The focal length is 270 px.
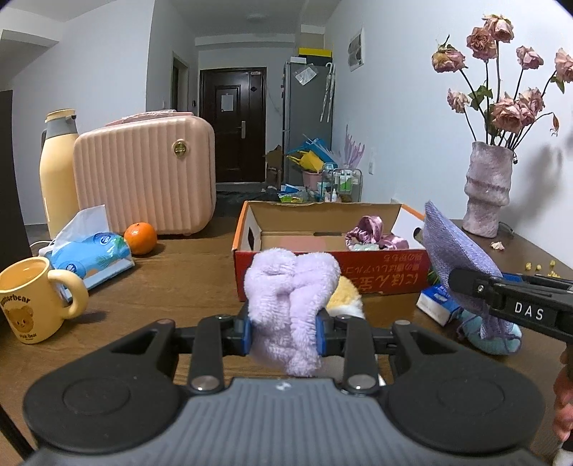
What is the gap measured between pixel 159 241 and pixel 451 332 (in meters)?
0.519

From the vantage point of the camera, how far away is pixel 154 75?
7.381 feet

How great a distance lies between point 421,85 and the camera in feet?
3.564

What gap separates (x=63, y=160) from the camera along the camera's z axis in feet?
1.378

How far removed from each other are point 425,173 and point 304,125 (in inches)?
77.86

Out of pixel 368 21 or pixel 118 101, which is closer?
pixel 368 21

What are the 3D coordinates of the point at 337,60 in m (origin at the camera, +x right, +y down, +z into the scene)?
(0.581, -1.979, 2.445)

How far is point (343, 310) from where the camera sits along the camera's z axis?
23.8cm

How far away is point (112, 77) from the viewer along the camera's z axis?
1973mm

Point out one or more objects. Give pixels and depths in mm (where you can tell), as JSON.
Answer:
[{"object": "yellow flask", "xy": [57, 172]}, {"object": "pink ridged case", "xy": [147, 176], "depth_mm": 448}, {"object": "blue tissue pack", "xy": [90, 255], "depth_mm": 318}, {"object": "fluffy lilac cloth", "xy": [292, 290], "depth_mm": 135}, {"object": "open red cardboard box", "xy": [382, 272], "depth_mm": 324}, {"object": "pouch", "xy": [455, 251], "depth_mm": 181}]

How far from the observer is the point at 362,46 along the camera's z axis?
1.704 m

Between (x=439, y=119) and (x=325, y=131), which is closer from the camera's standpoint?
(x=439, y=119)

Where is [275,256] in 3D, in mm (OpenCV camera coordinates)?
(-6, 10, 159)

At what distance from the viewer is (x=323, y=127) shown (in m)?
2.878

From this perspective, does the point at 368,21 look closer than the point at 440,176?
No

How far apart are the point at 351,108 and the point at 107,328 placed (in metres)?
2.477

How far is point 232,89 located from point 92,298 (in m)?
4.740

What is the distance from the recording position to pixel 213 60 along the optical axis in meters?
3.826
